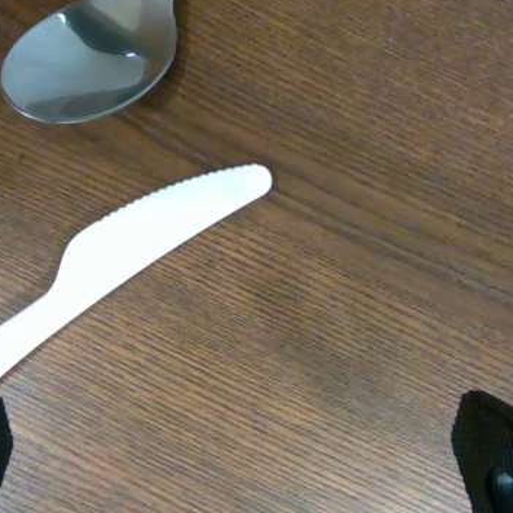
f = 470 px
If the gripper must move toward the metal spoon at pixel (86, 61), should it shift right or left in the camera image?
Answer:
Left
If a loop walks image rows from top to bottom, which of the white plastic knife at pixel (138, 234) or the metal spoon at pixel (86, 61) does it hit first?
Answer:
The metal spoon
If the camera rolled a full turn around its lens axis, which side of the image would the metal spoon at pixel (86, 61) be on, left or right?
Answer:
Left
